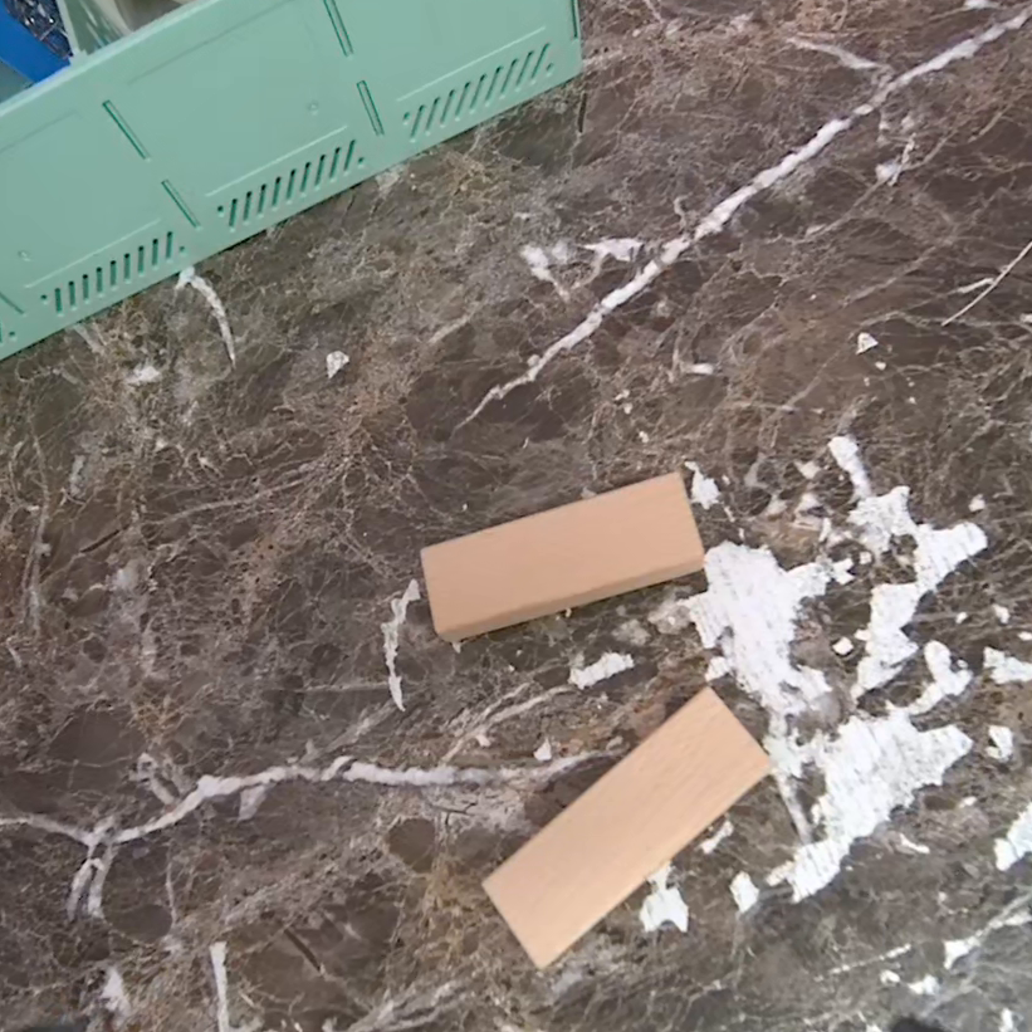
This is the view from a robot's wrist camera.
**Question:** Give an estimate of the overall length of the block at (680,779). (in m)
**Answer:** Roughly 0.089 m.

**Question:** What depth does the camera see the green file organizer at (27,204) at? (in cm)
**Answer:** Roughly 30.1 cm.

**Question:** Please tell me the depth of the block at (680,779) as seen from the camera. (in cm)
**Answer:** Roughly 25.0 cm.

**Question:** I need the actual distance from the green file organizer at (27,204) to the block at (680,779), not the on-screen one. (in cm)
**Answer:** Roughly 29.1 cm.

